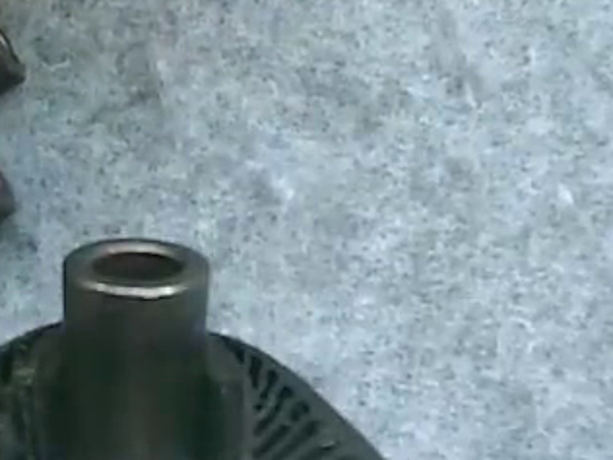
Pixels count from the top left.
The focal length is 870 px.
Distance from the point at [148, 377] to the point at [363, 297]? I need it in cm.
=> 4.9 cm
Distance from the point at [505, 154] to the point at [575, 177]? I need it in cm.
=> 1.2 cm
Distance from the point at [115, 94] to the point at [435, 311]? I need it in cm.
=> 6.5 cm
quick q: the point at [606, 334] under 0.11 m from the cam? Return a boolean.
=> False
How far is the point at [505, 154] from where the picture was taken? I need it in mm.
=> 149 mm
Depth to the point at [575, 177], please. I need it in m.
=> 0.150 m
